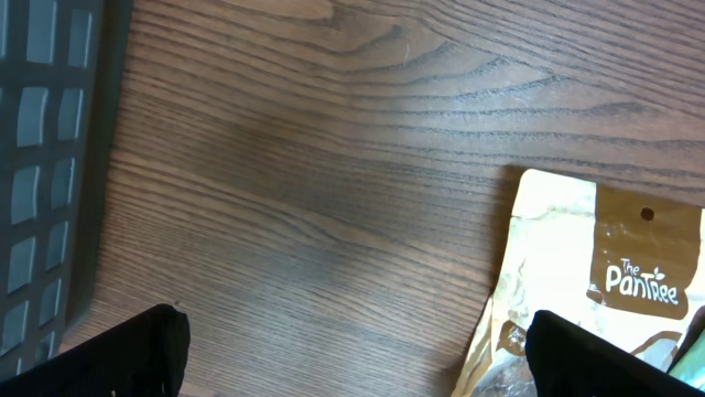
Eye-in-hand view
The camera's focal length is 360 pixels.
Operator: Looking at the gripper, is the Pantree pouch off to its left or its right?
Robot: Right.
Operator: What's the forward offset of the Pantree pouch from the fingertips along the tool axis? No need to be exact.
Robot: 0.09 m.
